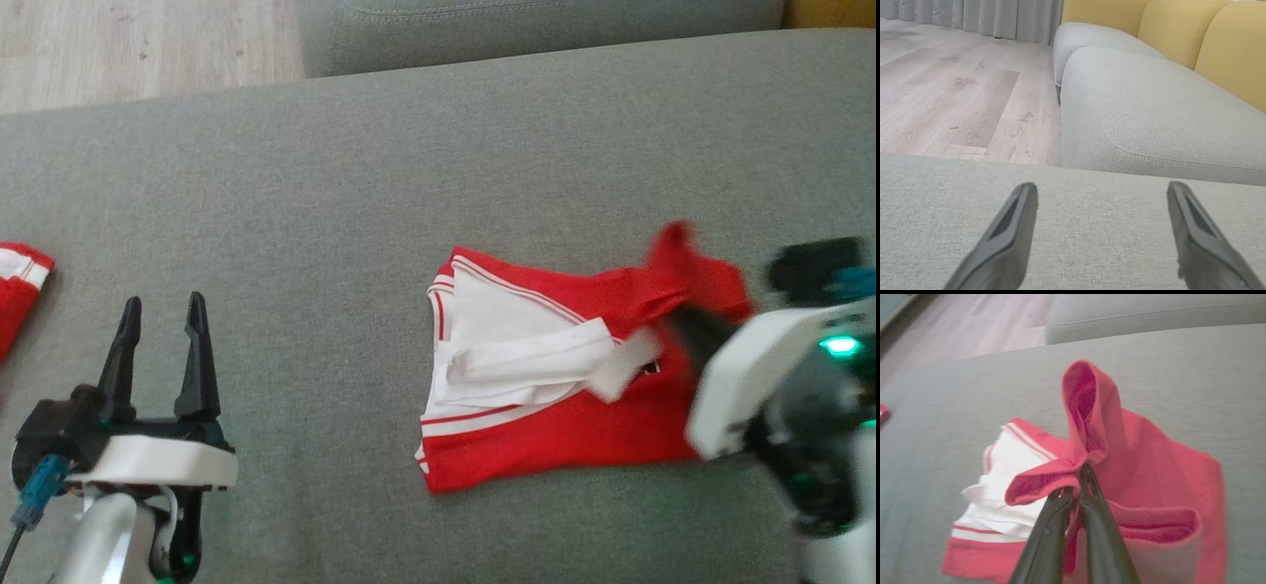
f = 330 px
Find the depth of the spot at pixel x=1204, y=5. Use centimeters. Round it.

164

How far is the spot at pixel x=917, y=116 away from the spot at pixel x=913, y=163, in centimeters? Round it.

112

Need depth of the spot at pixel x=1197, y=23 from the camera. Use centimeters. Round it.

163

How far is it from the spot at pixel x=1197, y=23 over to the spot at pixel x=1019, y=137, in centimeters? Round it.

104

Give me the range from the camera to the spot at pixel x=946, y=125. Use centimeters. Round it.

134

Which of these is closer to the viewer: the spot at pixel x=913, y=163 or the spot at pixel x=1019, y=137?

spot at pixel x=913, y=163

